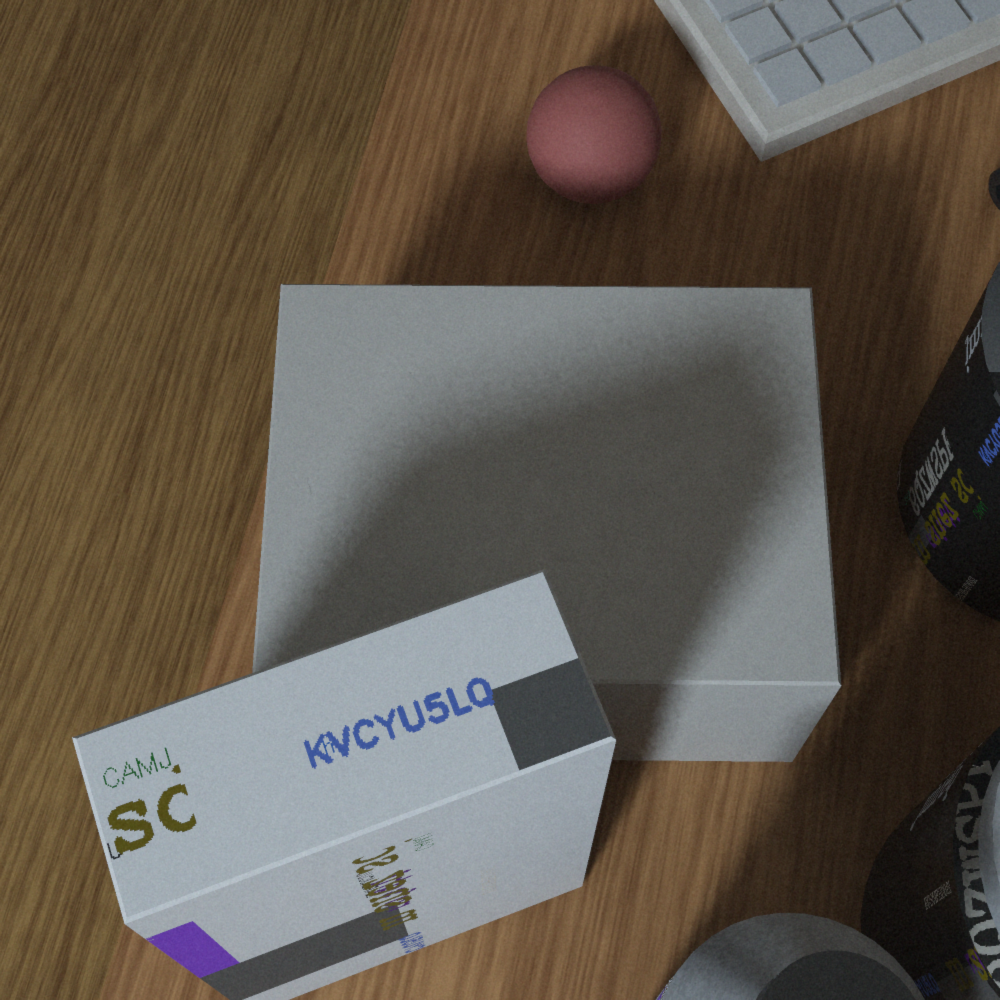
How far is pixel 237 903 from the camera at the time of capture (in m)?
0.311

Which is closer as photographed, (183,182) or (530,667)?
(530,667)

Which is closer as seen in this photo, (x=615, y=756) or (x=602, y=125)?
(x=615, y=756)

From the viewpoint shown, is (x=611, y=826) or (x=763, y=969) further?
(x=611, y=826)

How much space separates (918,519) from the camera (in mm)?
469

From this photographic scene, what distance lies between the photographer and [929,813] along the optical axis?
0.383 metres

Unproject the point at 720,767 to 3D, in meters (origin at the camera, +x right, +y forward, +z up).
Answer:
(0.062, 0.460, -0.075)

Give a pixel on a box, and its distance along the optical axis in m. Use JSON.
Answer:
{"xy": [357, 795], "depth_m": 0.300}

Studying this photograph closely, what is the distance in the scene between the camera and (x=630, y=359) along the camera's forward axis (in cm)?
42.6

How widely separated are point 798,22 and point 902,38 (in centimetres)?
3.4

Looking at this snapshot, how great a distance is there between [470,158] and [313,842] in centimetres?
30.2

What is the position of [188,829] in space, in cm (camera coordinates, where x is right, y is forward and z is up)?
(-5.7, 29.8, -6.0)

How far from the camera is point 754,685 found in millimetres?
393

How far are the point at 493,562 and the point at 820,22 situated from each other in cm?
24.6

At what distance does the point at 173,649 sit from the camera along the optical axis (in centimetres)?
111.6

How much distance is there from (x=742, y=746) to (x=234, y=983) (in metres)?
0.149

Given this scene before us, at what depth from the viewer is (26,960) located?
1.035 m

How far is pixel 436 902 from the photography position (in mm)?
387
